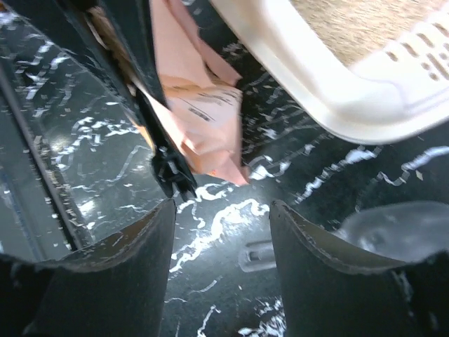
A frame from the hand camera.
**gripper to the translucent scoop @ column 407, row 232: go left or go right?**
right

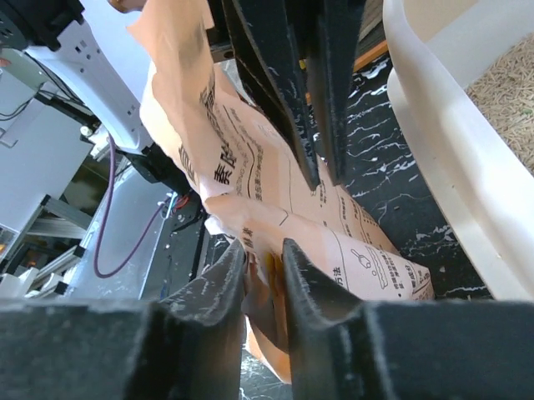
**gripper to the litter box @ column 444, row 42: go left or go right?**
right

